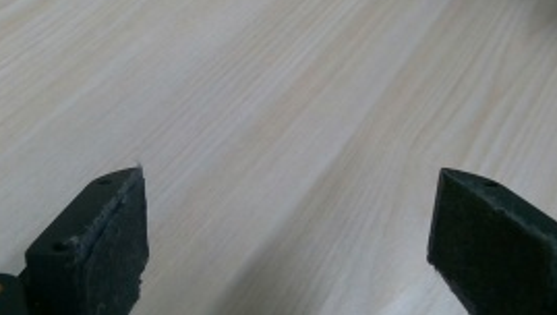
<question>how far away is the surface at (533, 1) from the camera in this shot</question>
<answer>0.24 m</answer>
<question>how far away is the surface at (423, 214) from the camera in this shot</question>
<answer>0.16 m</answer>
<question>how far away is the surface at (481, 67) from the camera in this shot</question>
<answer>0.20 m</answer>
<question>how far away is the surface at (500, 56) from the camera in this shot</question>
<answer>0.21 m</answer>
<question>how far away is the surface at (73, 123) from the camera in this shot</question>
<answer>0.14 m</answer>
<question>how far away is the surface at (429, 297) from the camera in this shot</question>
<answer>0.15 m</answer>
